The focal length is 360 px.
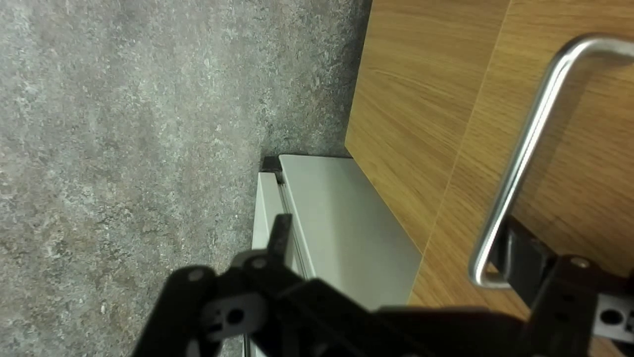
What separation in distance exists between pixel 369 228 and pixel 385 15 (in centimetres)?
38.2

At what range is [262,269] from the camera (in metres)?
0.112

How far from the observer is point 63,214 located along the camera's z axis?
0.912m

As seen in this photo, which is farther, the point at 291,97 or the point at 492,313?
the point at 291,97

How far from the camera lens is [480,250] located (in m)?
0.162

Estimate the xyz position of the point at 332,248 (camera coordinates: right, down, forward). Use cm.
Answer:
(2.3, 11.4, 59.6)

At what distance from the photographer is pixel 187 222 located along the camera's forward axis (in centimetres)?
97.4

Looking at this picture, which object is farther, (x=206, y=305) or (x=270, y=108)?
(x=270, y=108)

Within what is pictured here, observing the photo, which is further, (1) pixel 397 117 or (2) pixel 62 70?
(2) pixel 62 70

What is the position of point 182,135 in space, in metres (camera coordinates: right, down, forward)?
(-0.327, -0.105, 0.873)

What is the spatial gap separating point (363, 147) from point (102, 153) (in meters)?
0.618

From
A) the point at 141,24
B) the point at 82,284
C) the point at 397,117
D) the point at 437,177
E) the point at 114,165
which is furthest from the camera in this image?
the point at 82,284

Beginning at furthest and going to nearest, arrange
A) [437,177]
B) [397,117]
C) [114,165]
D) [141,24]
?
1. [114,165]
2. [141,24]
3. [397,117]
4. [437,177]

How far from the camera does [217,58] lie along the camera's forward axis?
0.812m

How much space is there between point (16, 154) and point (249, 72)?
56.6 cm

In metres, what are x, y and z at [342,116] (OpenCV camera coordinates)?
(0.060, -0.156, 0.913)

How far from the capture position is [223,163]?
3.013 ft

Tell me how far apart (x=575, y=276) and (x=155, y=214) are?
98.4cm

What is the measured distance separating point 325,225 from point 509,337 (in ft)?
1.871

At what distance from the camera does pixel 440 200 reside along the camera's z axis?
45.3cm

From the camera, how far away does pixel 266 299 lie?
10.3 cm

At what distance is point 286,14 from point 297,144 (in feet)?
0.991

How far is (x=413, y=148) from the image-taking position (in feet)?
1.719
